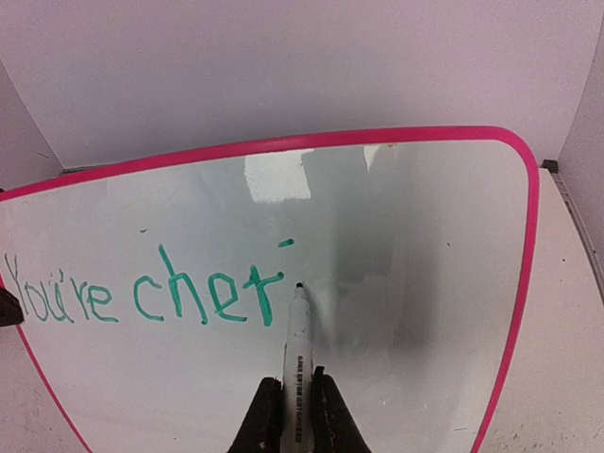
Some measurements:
> Which has more distance from the camera: point (x=449, y=121) or point (x=346, y=256)?
point (x=449, y=121)
> Would you say point (x=251, y=306) sits under 40cm away from the camera? Return a boolean.
true
> So how far away from us is point (x=149, y=268) in this picture?
about 15.5cm
